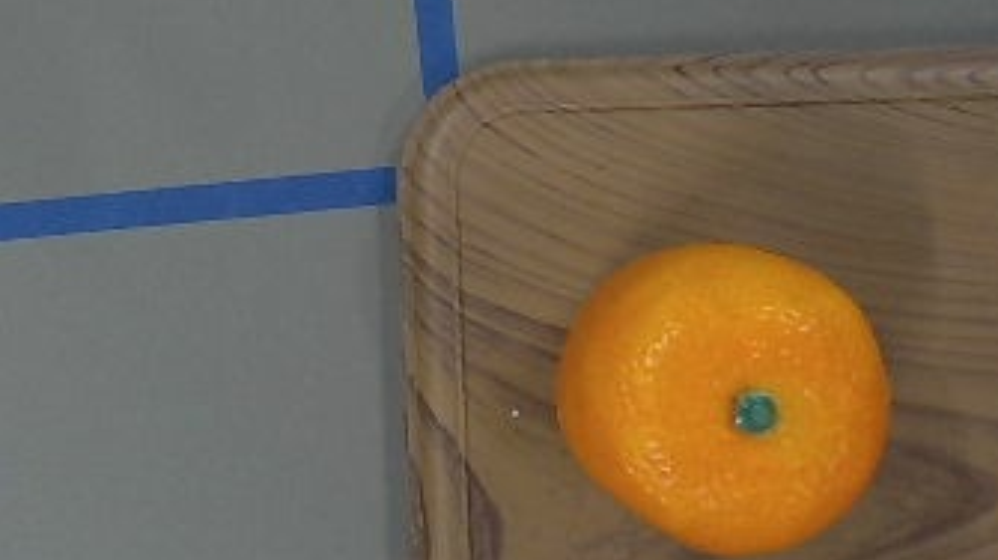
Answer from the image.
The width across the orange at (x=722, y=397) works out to 7.1 cm.
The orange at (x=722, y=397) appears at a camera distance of 29.8 cm.
